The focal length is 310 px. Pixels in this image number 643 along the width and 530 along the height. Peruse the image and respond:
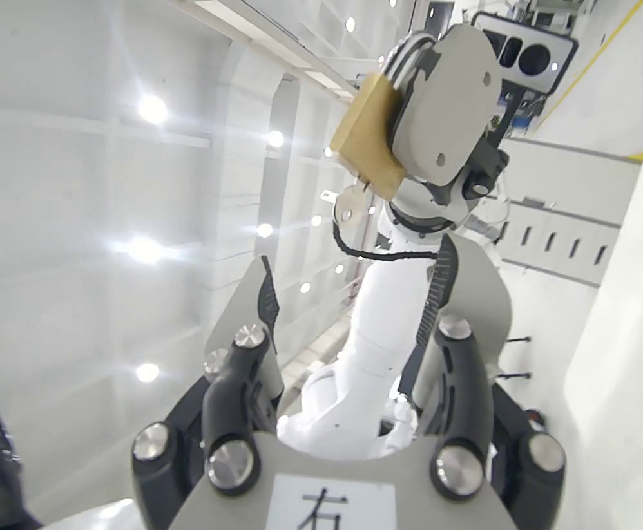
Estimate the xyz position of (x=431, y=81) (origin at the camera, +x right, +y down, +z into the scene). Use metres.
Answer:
(0.041, -0.069, 0.110)

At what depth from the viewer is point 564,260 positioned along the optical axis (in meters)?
1.673

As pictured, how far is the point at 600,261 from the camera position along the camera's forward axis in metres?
1.582

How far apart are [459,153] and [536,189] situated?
6.250ft

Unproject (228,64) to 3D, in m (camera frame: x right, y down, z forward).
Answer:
(-1.248, -2.724, 4.010)

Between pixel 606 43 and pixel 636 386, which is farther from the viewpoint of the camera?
pixel 606 43

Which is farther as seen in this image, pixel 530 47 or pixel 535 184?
pixel 535 184

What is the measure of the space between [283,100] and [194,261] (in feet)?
10.021

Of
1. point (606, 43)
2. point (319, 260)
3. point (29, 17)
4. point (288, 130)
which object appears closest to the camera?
point (29, 17)

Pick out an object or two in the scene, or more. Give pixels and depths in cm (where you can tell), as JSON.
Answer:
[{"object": "key", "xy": [352, 206]}, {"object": "black cord", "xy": [389, 257]}, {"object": "padlock", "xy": [368, 138], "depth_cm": 12.0}]

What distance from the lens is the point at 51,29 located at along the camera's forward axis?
2.518 m

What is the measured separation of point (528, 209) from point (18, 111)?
13.465 ft

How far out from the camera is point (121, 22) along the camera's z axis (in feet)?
9.662

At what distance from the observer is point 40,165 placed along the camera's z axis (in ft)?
9.283

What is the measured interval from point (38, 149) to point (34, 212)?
609 millimetres

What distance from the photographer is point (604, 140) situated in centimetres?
236.5

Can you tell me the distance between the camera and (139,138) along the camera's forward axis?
3.499 metres

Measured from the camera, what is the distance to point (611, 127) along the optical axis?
228.2 centimetres
